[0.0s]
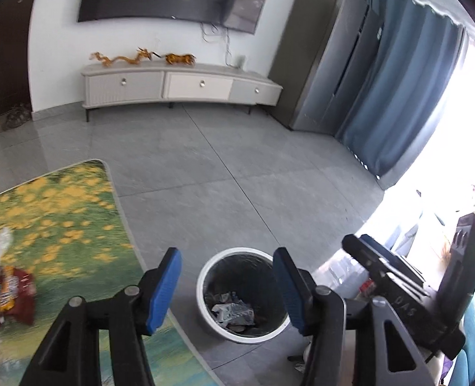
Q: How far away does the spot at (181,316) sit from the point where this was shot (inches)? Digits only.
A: 21.8
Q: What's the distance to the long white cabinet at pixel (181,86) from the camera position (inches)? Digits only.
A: 55.1
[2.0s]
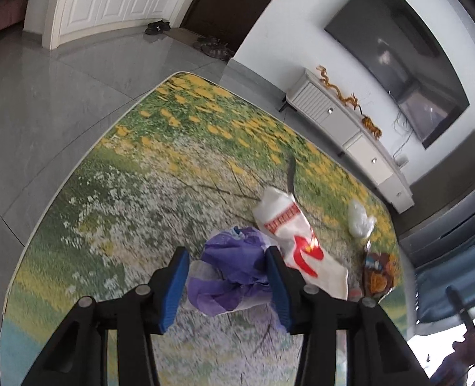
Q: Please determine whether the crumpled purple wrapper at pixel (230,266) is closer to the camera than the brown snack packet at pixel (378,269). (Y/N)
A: Y
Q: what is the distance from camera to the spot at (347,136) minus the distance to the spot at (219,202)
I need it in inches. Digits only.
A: 51.7
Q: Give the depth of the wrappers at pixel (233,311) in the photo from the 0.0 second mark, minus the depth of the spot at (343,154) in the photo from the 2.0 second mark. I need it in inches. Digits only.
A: -52.6
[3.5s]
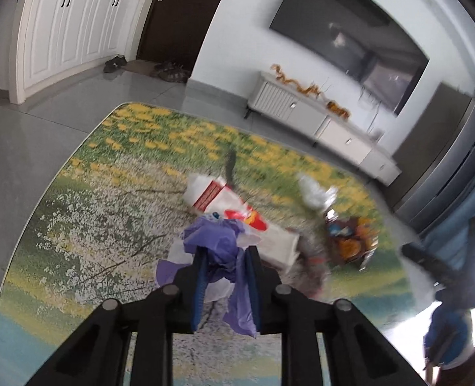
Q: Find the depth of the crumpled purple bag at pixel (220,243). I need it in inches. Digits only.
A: 4.2
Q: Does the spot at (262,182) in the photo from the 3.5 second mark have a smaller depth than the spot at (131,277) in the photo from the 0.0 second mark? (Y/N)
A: N
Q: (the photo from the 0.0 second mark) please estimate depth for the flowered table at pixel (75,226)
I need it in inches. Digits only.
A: 8.5
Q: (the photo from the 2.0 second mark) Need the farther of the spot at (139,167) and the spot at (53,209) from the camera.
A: spot at (139,167)
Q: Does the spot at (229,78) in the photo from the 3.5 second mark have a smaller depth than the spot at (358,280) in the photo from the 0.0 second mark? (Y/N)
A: N
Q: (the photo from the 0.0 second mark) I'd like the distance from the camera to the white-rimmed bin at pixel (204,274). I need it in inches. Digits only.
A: 17.0
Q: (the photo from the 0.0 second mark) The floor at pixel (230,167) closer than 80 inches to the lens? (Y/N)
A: Y
